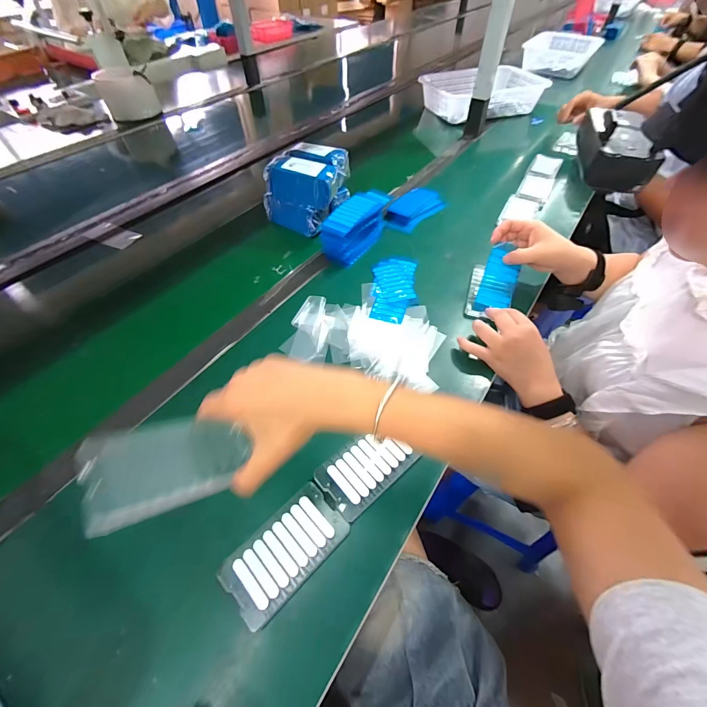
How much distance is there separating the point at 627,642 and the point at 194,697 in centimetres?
32.5

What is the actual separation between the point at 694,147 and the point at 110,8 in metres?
2.456

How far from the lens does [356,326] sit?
0.524m

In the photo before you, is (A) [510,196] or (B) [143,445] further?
(A) [510,196]

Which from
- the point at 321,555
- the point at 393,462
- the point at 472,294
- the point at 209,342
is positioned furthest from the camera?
the point at 472,294

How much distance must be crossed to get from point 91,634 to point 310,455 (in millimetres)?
250

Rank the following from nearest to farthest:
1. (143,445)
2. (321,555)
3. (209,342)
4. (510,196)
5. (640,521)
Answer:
(640,521)
(143,445)
(321,555)
(209,342)
(510,196)

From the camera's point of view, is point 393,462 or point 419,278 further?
point 419,278

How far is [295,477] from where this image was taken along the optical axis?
37.6 centimetres

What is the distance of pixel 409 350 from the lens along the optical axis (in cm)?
49.9

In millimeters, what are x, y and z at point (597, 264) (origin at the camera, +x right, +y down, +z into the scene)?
(395, -144, 534)

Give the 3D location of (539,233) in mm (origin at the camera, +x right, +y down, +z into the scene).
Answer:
(285, -183, 505)

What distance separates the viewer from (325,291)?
57.8 cm

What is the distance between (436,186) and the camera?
78.5cm

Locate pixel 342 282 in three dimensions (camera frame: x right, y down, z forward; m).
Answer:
(-0.020, -0.128, 0.593)

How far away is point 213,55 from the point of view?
147.9cm

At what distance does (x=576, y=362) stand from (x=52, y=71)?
7.381 ft

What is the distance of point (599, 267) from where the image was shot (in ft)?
1.783

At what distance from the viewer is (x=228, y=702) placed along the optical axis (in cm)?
27.7

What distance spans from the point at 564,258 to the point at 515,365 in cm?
19.4

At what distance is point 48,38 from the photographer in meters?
1.435

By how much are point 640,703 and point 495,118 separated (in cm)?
127.6

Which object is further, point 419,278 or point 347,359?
point 419,278
